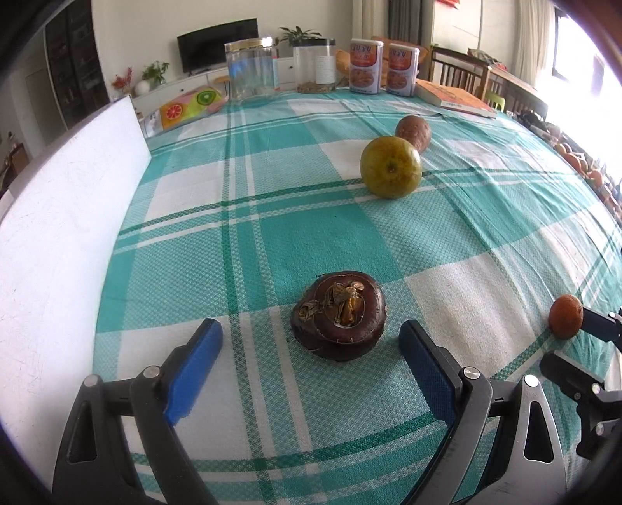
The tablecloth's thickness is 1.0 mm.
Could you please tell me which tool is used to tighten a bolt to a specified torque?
A torque wrench
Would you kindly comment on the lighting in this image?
Bright daylight comes in from the right, where the window area is overexposed.
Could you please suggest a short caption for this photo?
Gripper reaching for a dark fruit
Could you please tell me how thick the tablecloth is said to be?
1.0 mm
how far is the dark brown fruit at 339,316 from the surface at 392,61 in real life
I need it in metres. Leave out the unit.
0.521
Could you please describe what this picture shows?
A gripper with blue pads is held over a table with a green and white checked cloth, with a dark round fruit between its jaws and other fruit, jars and cans further back.
